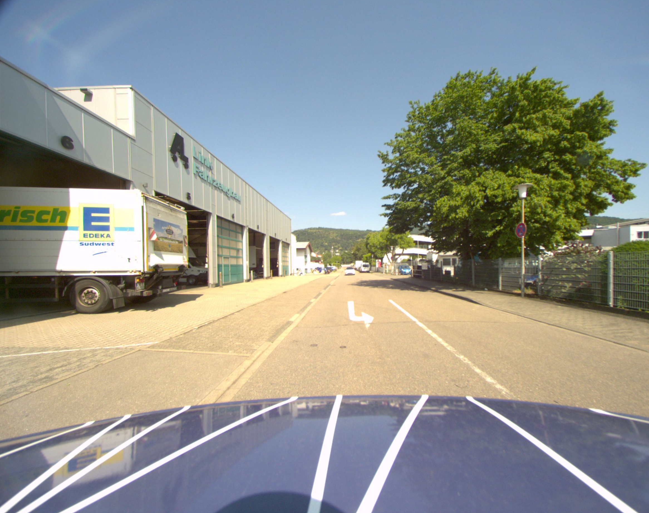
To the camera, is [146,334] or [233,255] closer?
[146,334]

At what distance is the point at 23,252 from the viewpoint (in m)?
7.56

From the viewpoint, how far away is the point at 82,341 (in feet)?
18.5

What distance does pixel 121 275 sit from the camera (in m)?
7.61

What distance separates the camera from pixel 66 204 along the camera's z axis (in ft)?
25.0

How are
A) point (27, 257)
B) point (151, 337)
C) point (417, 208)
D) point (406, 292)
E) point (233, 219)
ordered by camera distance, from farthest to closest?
point (233, 219) → point (406, 292) → point (417, 208) → point (27, 257) → point (151, 337)

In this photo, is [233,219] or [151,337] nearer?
[151,337]

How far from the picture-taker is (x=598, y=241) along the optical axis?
168 feet

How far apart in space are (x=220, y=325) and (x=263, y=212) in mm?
20493

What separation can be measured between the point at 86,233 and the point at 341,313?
7.82 metres

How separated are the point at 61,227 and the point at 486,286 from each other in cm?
1851

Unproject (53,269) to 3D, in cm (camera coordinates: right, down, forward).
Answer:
(-756, 39, 757)

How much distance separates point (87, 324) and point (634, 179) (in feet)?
71.2

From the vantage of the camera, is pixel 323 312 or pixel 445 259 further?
pixel 445 259

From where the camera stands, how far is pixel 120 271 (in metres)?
8.00

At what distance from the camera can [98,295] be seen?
7652 mm

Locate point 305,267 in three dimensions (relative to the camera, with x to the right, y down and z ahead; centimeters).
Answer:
(-356, 237, 5084)

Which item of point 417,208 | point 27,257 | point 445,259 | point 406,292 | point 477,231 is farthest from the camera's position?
point 445,259

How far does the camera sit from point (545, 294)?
887 cm

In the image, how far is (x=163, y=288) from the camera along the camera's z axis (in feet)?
28.8

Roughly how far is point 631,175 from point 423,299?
36.5 ft

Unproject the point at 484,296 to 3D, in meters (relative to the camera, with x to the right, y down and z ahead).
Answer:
(7.52, 1.87, 11.35)

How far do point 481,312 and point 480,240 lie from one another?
705 centimetres
